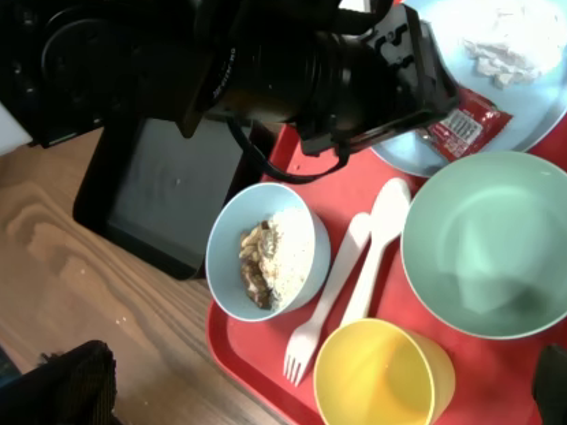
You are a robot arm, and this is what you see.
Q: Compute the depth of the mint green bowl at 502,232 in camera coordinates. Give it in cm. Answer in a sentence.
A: From where the picture was taken, the mint green bowl at 502,232 is about 31.7 cm away.
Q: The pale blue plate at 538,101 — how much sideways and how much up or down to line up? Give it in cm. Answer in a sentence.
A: Centering the claw on the pale blue plate at 538,101 means moving it 15.9 cm to the right and 0.3 cm up.
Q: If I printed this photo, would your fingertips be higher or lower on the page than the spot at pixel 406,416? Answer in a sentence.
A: In the photo, the fingertips appear higher than the spot at pixel 406,416.
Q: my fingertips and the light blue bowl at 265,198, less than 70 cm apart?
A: yes
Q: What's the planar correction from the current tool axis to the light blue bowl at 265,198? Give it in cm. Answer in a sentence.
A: To center the light blue bowl at 265,198 on the tool axis, the gripper moves 5.5 cm to the left and 9.4 cm down.
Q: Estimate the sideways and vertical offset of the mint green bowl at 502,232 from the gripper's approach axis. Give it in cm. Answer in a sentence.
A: In the gripper's own frame, pointing the fingers straight at the mint green bowl at 502,232 calls for a shift of 12.7 cm to the right and 8.0 cm down.
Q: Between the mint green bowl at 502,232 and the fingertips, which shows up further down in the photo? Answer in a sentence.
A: In the photo, the fingertips appear further down.
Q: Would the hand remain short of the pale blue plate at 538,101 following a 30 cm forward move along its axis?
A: no
